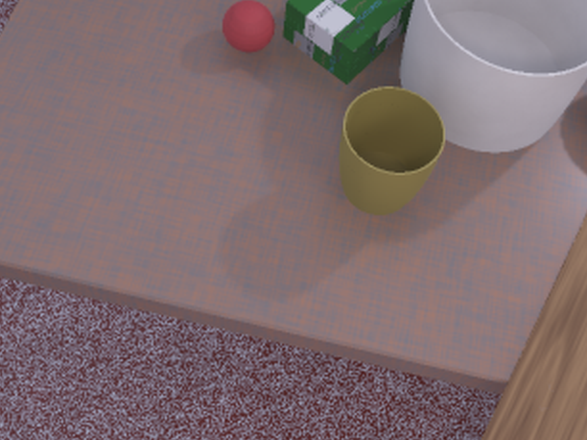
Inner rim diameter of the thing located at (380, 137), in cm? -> 6.5
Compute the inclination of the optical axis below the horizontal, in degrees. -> 63
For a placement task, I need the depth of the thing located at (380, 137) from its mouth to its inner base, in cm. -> 7.0
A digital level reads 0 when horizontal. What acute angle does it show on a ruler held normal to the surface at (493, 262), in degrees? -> 90
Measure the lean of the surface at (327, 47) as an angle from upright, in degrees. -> 1
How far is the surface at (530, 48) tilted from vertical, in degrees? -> 89
